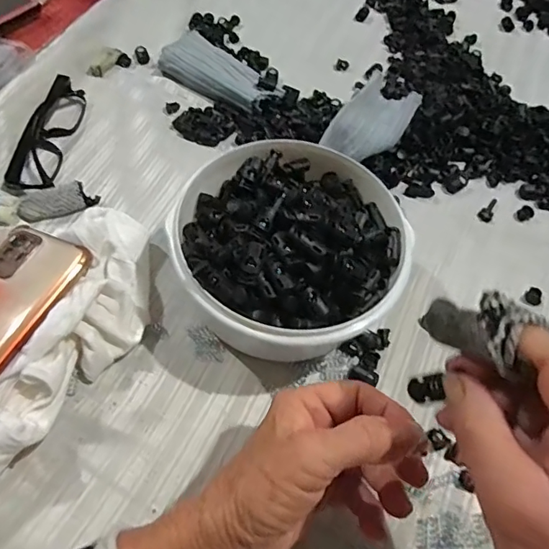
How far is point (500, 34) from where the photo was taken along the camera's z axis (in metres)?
0.59

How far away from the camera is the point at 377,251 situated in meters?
0.34

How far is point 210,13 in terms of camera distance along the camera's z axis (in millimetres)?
545

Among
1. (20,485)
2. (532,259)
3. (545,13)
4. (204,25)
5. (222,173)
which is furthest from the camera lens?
(545,13)

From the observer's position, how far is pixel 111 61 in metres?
0.49

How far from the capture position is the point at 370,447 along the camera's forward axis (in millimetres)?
232

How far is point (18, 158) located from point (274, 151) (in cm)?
21.9

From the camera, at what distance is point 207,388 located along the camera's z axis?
33.9 cm

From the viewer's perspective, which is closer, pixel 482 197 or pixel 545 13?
pixel 482 197

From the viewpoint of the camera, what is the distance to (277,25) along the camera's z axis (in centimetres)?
56.3

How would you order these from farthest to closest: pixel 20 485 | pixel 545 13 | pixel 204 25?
pixel 545 13 > pixel 204 25 > pixel 20 485

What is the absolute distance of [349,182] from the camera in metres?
0.37

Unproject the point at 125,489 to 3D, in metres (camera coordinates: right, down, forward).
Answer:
(-0.093, 0.132, 0.300)

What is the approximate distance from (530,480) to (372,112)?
1.079 feet

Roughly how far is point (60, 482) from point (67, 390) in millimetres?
56

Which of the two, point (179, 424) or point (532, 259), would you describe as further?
point (532, 259)

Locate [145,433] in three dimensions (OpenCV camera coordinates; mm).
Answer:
(-86, 104, 319)

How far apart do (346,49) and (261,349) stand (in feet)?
1.26

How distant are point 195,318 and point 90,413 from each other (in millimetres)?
97

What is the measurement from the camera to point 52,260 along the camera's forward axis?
1.085ft

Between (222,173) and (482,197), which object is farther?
(482,197)

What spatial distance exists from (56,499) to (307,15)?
56.8 centimetres

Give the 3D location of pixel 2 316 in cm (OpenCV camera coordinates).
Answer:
(-18.1, 2.8, 30.9)
